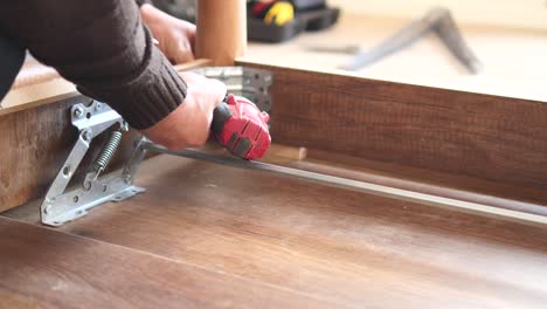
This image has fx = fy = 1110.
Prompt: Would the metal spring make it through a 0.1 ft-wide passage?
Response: Yes

